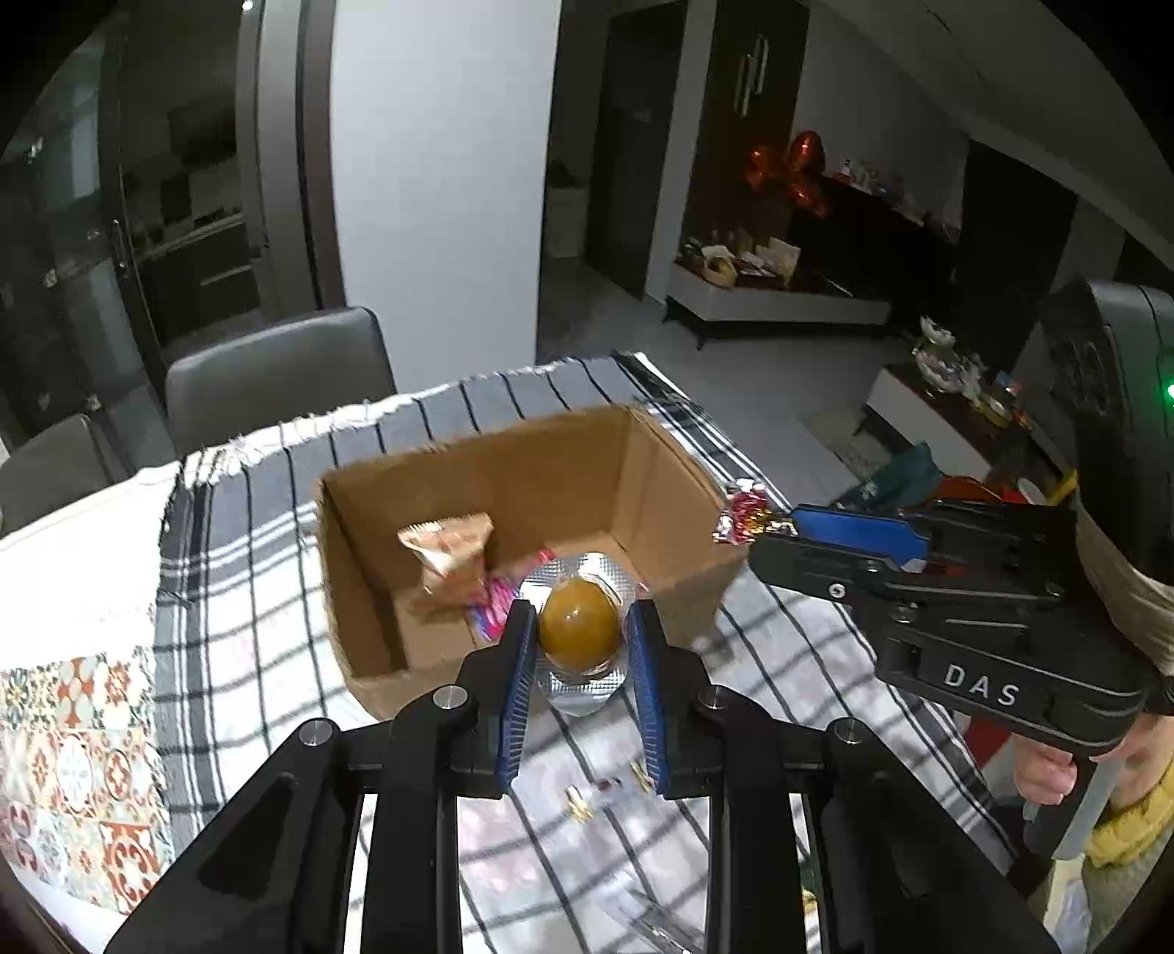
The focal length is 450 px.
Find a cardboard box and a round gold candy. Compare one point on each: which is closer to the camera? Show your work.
Cardboard box: at (580, 481), depth ≈ 36.0 cm
Round gold candy: at (577, 624), depth ≈ 11.8 cm
Depths: 11.8 < 36.0
Closer to the camera: round gold candy
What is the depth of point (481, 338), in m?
1.38
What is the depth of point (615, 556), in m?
0.41
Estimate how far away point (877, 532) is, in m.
0.14
